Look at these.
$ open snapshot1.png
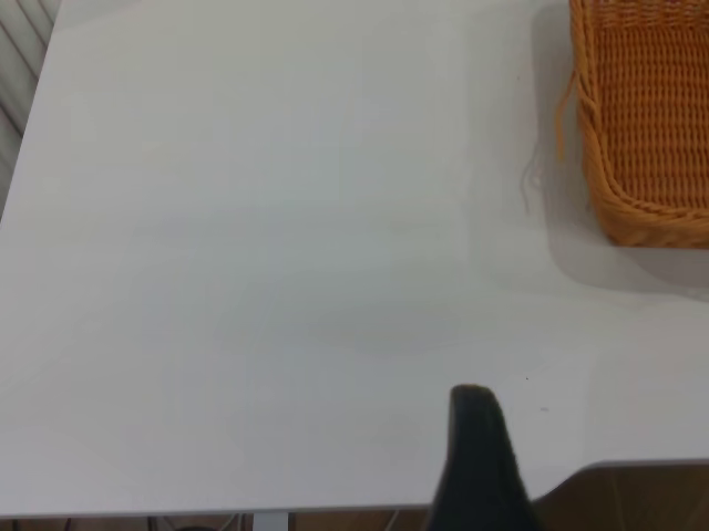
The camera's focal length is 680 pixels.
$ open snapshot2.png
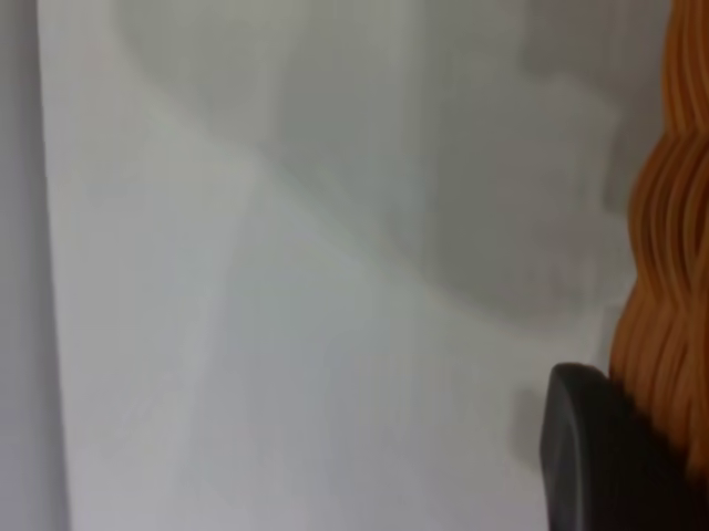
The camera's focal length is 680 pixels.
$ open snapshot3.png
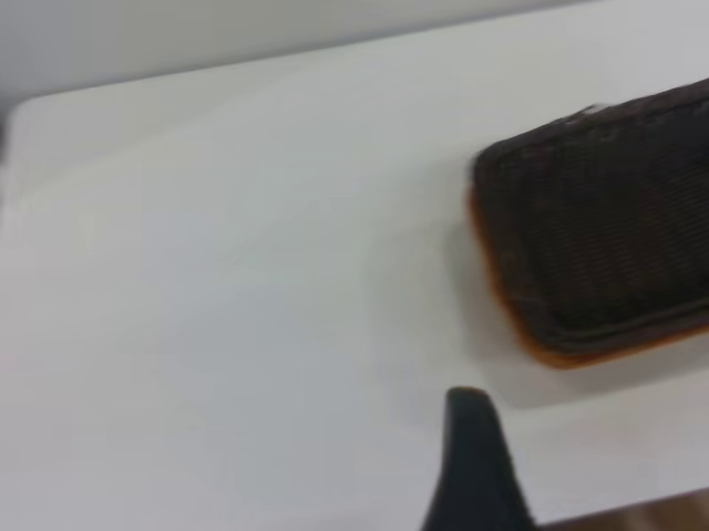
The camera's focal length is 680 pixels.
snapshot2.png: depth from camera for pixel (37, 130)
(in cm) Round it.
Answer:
30
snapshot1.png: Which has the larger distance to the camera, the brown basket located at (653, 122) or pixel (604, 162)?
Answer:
brown basket located at (653, 122)
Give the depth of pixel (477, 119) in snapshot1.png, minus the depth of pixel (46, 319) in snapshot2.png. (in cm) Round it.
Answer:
28
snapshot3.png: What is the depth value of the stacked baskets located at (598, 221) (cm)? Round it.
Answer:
60
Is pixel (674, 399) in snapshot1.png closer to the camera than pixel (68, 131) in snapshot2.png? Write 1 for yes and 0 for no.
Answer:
0
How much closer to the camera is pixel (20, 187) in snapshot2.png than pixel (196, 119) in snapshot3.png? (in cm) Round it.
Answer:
48
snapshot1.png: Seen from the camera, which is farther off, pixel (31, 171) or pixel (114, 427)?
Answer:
pixel (31, 171)
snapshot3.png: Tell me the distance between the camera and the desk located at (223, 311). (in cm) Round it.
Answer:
66
